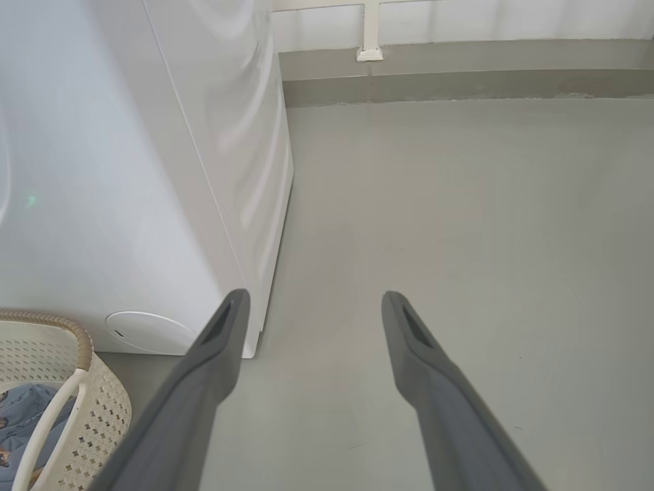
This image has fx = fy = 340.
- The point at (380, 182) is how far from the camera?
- 25.9 in
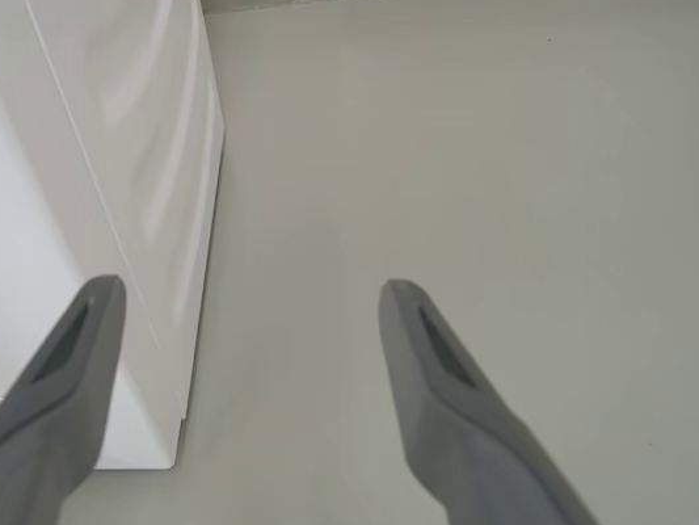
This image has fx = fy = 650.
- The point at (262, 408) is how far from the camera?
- 19.6 in
